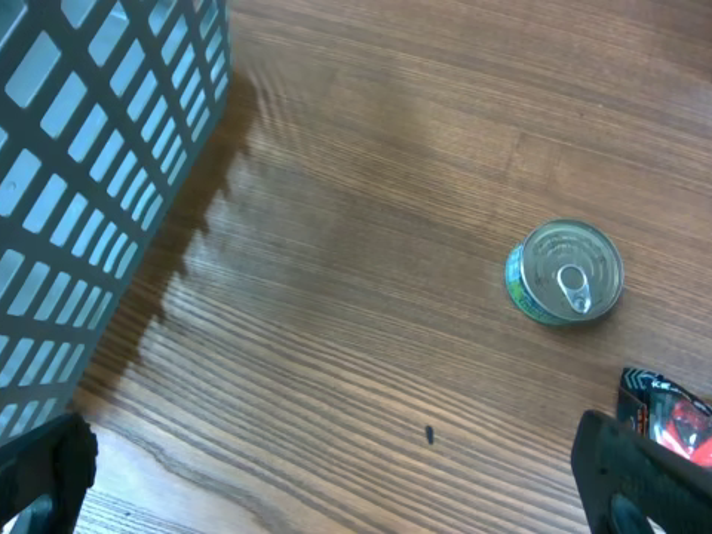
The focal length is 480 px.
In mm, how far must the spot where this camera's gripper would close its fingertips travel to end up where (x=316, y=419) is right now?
260

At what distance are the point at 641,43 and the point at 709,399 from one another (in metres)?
0.308

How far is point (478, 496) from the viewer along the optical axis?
1.110 feet

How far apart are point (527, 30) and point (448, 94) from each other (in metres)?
0.100

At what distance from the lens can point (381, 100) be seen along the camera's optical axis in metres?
0.410

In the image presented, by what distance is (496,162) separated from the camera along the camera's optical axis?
0.402 m

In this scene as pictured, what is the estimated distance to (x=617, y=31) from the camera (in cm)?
44.1

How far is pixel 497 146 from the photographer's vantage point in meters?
0.406

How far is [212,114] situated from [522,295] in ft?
0.887

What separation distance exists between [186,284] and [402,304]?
165mm

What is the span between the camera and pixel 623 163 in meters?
0.409

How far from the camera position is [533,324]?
0.371 metres

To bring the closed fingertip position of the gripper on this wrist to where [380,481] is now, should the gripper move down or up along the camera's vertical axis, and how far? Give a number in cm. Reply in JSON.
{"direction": "down", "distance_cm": 11.6}

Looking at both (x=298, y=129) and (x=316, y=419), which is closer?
(x=316, y=419)

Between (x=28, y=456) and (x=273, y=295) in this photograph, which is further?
(x=273, y=295)

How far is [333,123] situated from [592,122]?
221 mm

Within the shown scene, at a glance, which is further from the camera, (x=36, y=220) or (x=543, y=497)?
(x=543, y=497)

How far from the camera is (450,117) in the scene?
1.342 ft

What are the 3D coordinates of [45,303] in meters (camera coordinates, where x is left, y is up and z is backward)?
(0.153, -0.018, -0.228)

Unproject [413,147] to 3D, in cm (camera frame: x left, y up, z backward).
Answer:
(-4.7, 9.9, -40.0)

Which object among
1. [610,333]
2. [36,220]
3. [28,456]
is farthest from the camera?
[610,333]

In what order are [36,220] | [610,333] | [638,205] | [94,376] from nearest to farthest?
[36,220] < [94,376] < [610,333] < [638,205]

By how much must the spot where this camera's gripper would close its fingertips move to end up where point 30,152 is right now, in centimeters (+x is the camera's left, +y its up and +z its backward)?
(11.8, 7.7, -8.0)

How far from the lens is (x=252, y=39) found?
0.416 meters

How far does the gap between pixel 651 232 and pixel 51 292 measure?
1.393ft

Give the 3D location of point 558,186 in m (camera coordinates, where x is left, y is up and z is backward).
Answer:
(-0.165, 0.066, -0.400)

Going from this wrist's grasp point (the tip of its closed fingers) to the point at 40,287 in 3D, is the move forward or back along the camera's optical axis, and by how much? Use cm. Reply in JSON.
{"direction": "forward", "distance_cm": 12.3}
